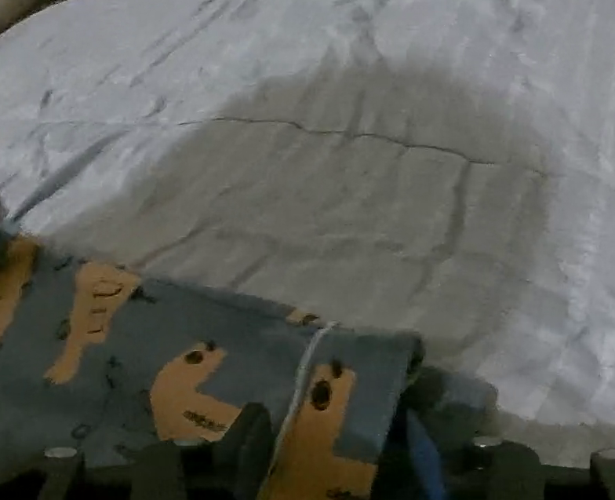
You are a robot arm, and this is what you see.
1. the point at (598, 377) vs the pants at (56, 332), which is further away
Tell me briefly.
The pants at (56, 332), I'd say.
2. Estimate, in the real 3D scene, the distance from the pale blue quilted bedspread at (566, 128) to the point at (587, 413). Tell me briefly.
14.7 centimeters or so.
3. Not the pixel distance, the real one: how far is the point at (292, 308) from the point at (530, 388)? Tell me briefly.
Around 9.2 centimeters.
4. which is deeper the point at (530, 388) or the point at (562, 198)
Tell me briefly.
the point at (562, 198)
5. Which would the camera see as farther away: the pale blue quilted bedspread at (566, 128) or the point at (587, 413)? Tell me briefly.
The pale blue quilted bedspread at (566, 128) is more distant.
